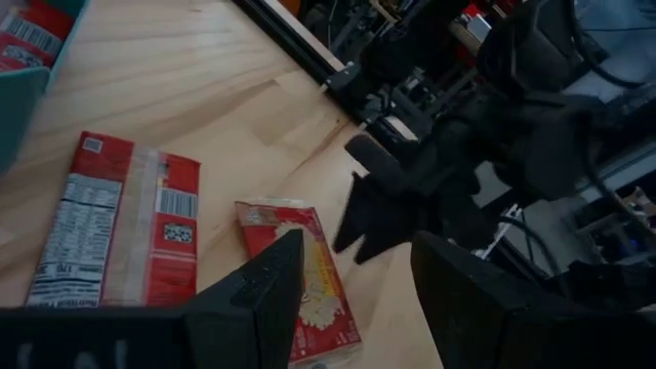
Up or down, going by the wrist camera, to point the end effector at the teal basket at <26, 83>? Answer in a sentence. It's up.
How far laterally do the gripper fingers have to travel to be aligned with the teal basket at <26, 83> in cm? Answer in a sentence. I'd say 17.3 centimetres to the left.
how far do the fingers have to go forward to get to the teal basket at <26, 83>
In cm, please. Tell me briefly. 8.8 centimetres along the approach axis.
